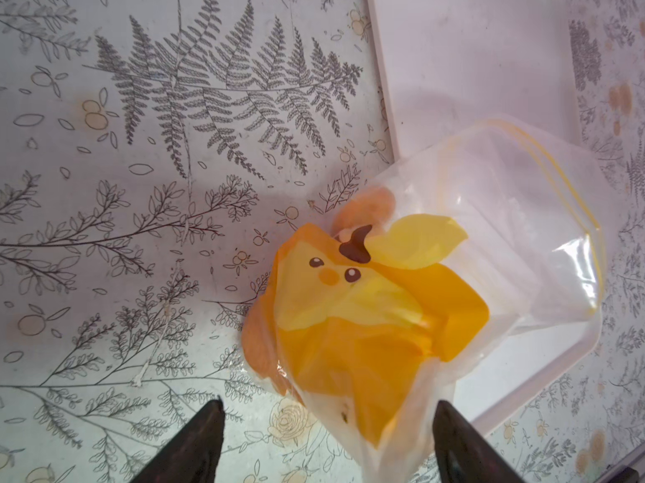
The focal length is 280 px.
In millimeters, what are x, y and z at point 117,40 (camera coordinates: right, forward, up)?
(-102, 148, 94)

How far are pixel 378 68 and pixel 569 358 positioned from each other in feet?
1.138

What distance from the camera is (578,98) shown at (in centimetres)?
34.1

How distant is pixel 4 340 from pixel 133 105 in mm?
116

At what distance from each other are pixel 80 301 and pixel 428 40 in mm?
289

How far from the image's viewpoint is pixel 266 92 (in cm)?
17.8

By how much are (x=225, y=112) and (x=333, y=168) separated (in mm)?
73

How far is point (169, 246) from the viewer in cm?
15.2

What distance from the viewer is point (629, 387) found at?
1.225 feet

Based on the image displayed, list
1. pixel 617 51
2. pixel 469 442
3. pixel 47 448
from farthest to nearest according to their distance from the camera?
pixel 617 51, pixel 47 448, pixel 469 442

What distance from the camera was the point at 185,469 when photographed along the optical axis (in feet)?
0.225

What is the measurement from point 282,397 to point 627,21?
2.143 feet

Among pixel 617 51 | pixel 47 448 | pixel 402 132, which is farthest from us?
pixel 617 51

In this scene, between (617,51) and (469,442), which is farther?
(617,51)

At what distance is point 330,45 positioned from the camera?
0.649 feet

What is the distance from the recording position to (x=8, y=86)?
0.427 feet

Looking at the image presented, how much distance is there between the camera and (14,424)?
4.88 inches

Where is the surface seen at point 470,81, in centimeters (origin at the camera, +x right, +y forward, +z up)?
(13.4, 25.3, 13.5)

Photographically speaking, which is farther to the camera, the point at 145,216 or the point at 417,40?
the point at 417,40

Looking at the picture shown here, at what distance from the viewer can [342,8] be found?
0.666 ft

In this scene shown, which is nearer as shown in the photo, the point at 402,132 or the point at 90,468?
the point at 90,468

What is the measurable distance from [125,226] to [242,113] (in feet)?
0.282

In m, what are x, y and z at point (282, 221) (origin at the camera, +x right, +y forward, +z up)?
(-0.025, 0.178, 0.011)
